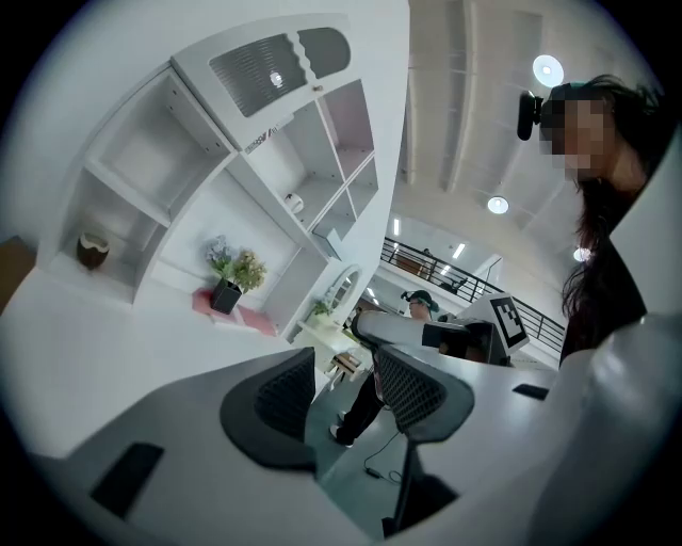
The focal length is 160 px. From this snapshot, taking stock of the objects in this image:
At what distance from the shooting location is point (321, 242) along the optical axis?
763 millimetres

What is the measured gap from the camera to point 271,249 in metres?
0.85

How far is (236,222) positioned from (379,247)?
2.25m

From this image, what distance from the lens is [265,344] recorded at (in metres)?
0.67

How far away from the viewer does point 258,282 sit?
0.78 meters

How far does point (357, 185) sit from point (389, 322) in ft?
3.92

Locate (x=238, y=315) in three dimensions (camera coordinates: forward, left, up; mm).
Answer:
(690, 511, -217)

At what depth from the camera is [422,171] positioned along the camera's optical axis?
16.192ft

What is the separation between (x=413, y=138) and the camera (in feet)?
13.12

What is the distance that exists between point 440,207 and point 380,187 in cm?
507.0

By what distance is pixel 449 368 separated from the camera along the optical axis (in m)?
0.06

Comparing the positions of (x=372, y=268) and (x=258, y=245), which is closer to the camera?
(x=258, y=245)

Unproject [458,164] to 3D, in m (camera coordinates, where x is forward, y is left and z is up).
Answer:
(3.879, -3.643, 3.344)

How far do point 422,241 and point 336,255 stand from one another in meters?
6.42

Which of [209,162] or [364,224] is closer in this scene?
[209,162]

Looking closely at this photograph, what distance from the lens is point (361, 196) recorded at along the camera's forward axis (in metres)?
1.06

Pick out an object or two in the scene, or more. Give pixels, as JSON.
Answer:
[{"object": "cup", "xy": [92, 250]}]

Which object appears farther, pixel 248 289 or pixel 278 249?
pixel 278 249
